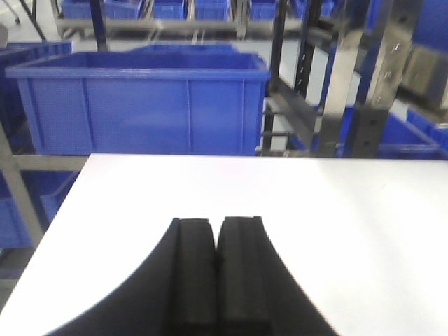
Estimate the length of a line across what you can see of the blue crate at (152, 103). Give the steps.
Actual span ≈ 43.9 cm
Endpoints: (22, 103), (262, 103)
Apparent span = 262 - 22 = 240 px
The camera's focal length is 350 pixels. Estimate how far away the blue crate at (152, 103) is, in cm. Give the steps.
Distance = focal length · actual span / apparent span = 350 · 43.9 / 240 = 64.0 cm
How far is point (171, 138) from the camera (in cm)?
65.7
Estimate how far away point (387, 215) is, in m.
0.47
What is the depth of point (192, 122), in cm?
64.3
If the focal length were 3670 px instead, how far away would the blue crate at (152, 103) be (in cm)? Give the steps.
Distance = focal length · actual span / apparent span = 3670 · 43.9 / 240 = 671.3 cm
